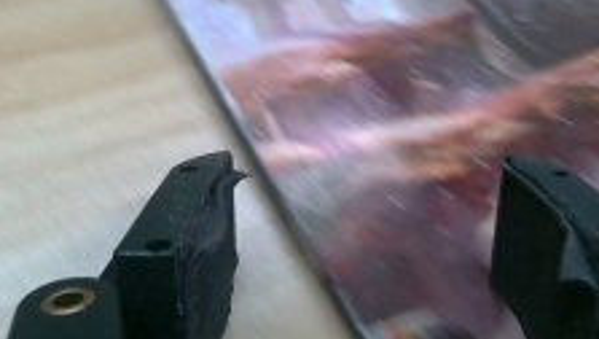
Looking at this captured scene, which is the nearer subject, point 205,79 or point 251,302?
point 251,302

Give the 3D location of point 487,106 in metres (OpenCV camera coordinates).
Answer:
(0.043, -0.014, 0.132)

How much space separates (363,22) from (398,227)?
0.053 meters

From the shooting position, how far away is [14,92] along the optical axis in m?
0.121

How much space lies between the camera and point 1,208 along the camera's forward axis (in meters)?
0.108

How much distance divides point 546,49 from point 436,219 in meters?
0.060

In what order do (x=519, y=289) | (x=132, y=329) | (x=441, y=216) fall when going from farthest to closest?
(x=441, y=216), (x=519, y=289), (x=132, y=329)

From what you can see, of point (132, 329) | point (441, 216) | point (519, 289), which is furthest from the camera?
point (441, 216)

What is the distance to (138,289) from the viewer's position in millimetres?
69

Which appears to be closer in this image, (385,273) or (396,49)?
(385,273)

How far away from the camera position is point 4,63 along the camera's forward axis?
0.125 meters

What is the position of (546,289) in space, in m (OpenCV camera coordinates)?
(0.035, 0.017, 0.081)

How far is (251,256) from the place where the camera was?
11.2 centimetres

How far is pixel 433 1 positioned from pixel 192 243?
0.334ft

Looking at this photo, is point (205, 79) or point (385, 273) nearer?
point (385, 273)

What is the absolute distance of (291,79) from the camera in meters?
0.129

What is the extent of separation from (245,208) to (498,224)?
4.8 cm

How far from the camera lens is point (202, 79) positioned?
13.2cm

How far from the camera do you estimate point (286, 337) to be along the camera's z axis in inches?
4.13

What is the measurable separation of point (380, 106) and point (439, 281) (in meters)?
0.041

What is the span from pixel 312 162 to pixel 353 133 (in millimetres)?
11

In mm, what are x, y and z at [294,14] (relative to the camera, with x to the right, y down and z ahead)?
(-1, -37, 139)

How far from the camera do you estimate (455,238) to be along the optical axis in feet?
0.376
